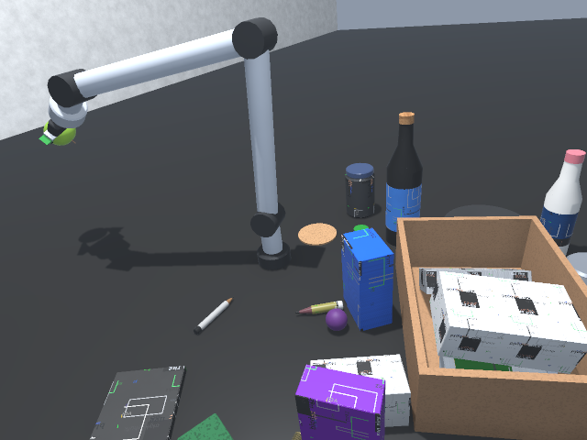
[request] Can you tell me whether the surface at <459, 208> or the box at <367, 278> is closer to the camera?
[reply] the box at <367, 278>
[request] Given the jar at <359, 190> and the bottle at <403, 179>, return the one closer to the camera.
[reply] the bottle
[request] Which one is closer up, the surface at <481, 395> or the marker at <322, 308>?
[reply] the surface at <481, 395>
[request] what is distance of the surface at <160, 422> to the camera
[reply] ~23.5 inches
[request] depth of the surface at <464, 412>
[reply] ~20.5 inches
[request] From the camera, how far is the surface at <113, 381>?
[reply] ~26.3 inches
[request] At what distance from the camera does the surface at <206, 50> appear?
[reply] ~27.0 inches
